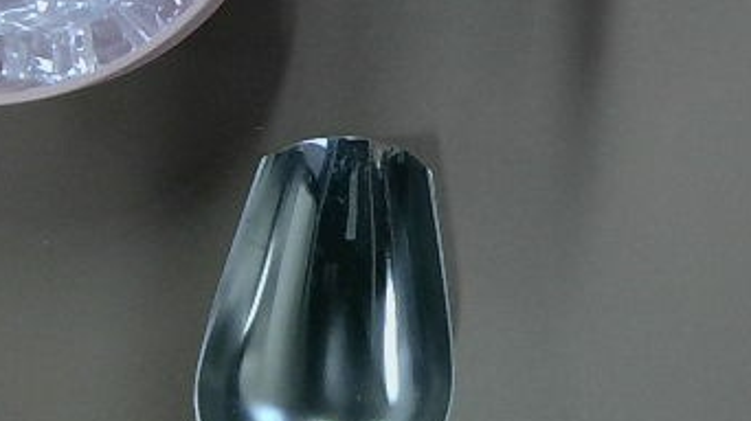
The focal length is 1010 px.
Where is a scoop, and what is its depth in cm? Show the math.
Location: (326, 373)
Endpoints: (196, 392), (451, 392)
Apparent span = 451 - 196 = 255 px
True span ≈ 9.6 cm
Depth = focal length * true span / apparent span = 1010 * 9.6 / 255 = 38.0 cm
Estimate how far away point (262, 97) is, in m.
0.432
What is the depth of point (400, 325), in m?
0.400
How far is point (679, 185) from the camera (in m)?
0.438
